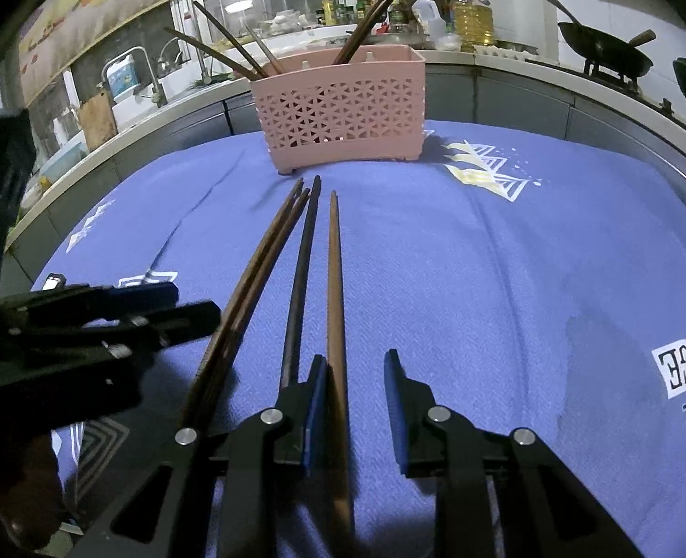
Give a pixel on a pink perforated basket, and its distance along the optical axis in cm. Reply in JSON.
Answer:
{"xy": [338, 112], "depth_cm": 23.2}

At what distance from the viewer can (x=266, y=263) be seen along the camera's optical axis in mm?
183

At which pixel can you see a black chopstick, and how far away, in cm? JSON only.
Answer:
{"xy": [301, 273], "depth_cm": 17.5}

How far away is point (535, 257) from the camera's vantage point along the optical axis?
0.154 m

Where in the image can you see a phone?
[54,282]

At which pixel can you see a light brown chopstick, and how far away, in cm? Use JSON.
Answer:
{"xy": [335, 292], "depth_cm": 16.0}

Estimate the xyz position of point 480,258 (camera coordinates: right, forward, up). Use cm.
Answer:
(8.5, 16.1, 1.4)

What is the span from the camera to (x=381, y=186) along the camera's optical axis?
23.0 centimetres

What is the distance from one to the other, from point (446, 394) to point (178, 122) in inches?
33.00

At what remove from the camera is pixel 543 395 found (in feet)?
0.326

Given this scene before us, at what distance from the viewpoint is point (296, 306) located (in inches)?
6.21

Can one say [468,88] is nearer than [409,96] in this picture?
No

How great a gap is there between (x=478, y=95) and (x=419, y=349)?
944mm

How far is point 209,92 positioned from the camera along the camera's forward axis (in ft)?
1.845

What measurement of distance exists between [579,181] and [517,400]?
0.887 feet

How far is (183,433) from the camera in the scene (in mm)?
65

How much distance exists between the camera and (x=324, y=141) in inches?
10.02

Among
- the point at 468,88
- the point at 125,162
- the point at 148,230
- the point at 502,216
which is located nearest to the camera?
the point at 502,216

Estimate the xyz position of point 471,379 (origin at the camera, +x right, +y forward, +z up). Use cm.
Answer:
(5.8, 11.4, -4.5)

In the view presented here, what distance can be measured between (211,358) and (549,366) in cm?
17.6

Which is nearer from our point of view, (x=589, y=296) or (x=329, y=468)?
(x=329, y=468)
